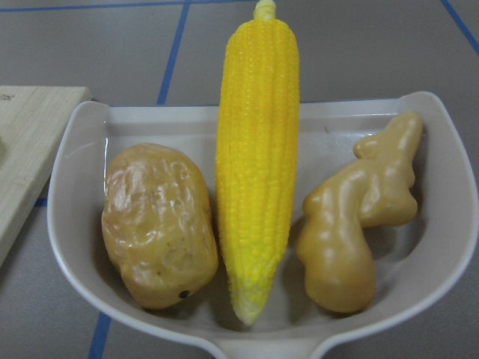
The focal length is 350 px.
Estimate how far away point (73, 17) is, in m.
0.560
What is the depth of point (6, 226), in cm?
29.8
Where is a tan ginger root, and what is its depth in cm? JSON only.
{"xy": [368, 194], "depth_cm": 21.6}
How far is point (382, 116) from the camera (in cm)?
27.9
